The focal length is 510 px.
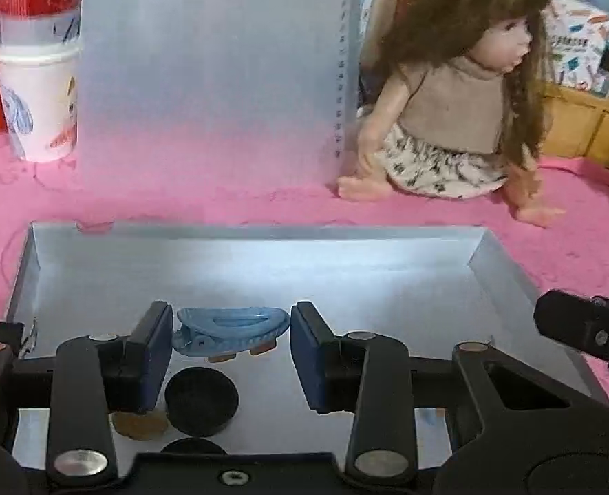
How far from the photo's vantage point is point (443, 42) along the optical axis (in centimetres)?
37.6

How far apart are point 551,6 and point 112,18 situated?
16.99 inches

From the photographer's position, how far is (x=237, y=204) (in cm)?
37.8

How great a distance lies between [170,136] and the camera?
0.37 m

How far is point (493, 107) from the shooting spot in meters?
0.41

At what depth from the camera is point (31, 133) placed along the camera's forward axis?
0.34m

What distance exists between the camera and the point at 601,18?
470 mm

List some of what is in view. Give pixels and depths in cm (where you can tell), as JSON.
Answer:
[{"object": "brown disc", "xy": [138, 423]}, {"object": "blue hair clip", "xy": [230, 331], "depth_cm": 15.6}, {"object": "paper cup", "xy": [38, 100], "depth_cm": 32.1}, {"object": "doll", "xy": [457, 79], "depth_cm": 40.1}, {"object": "black round cap", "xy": [201, 400], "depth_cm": 22.7}]

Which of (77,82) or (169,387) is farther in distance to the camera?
(77,82)

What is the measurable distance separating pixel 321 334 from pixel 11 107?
0.33 metres

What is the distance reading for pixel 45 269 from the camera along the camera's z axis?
0.27 m

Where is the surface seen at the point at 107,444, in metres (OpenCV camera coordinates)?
(-0.026, 0.028, 0.064)

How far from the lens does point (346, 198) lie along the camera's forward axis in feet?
1.33

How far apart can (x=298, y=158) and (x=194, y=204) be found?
0.310ft

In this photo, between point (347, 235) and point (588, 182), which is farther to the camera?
point (588, 182)

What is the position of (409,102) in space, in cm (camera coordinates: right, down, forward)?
(9.3, -12.2, 42.4)

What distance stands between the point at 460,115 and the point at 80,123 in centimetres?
30.8

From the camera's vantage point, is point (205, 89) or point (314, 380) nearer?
point (314, 380)
